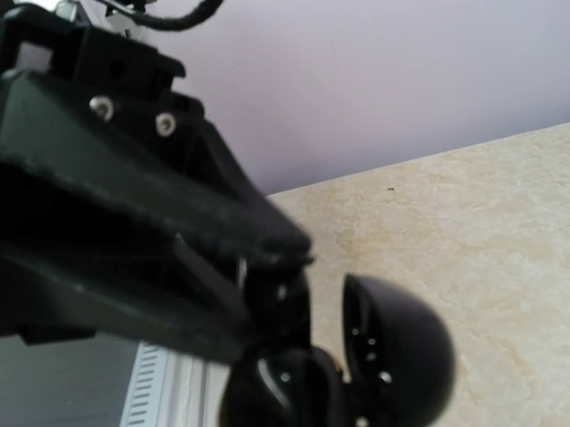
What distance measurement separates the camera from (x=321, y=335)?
44.8 cm

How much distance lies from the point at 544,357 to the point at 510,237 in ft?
0.618

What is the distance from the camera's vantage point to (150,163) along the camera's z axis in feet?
0.300

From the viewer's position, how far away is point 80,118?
0.093 m

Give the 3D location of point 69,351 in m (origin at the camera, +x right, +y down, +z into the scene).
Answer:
(-0.257, 0.169, 0.513)

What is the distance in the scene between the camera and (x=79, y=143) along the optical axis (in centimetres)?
9.1

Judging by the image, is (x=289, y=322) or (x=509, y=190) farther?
(x=509, y=190)

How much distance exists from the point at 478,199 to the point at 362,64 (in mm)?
300

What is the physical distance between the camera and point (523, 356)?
0.360m

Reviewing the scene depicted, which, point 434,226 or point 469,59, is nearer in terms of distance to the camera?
point 434,226

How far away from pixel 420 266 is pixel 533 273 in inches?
4.94

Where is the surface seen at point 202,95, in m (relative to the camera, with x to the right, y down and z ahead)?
(-0.129, -0.196, 0.737)

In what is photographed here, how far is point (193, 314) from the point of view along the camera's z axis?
91 mm

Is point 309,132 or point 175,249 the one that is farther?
point 309,132

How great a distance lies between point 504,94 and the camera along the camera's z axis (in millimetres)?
773

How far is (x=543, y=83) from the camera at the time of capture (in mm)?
767

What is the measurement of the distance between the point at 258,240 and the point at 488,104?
2.707 feet
